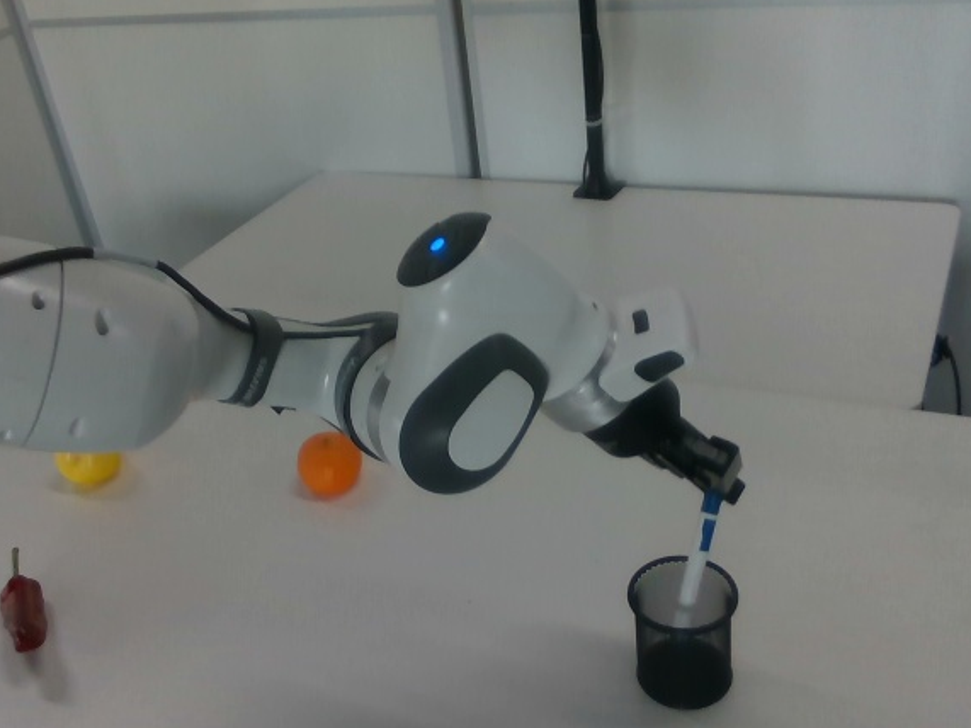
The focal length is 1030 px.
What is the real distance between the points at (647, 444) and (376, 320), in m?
0.217
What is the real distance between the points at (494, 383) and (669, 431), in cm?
17.7
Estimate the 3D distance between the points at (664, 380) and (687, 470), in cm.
8.6
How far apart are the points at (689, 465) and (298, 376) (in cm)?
30.9
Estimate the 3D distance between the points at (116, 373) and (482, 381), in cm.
22.1
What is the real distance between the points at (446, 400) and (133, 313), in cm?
19.7
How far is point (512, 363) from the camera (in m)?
0.649
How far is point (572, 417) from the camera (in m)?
0.722
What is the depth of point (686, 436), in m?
0.767
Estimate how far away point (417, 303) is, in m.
0.643
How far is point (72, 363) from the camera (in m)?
0.509
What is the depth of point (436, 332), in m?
0.641
